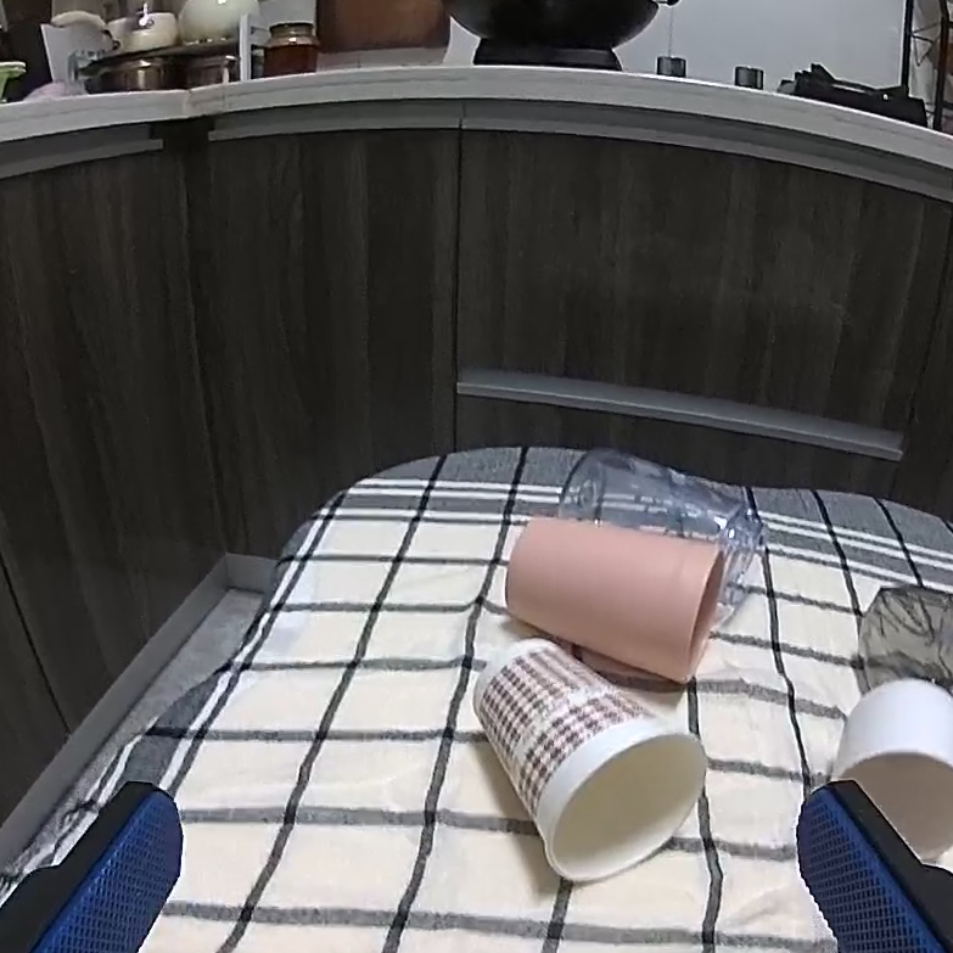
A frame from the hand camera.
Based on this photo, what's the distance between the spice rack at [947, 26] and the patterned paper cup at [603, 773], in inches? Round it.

About 50 in apart.

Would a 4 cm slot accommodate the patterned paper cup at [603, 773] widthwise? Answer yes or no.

No

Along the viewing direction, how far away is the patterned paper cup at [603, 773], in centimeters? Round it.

The depth is 26 cm.

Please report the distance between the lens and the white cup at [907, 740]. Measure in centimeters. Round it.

27 cm or so.

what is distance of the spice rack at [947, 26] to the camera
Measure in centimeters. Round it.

I'd estimate 77 cm.

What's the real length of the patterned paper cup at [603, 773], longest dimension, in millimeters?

Somewhere around 104 mm.

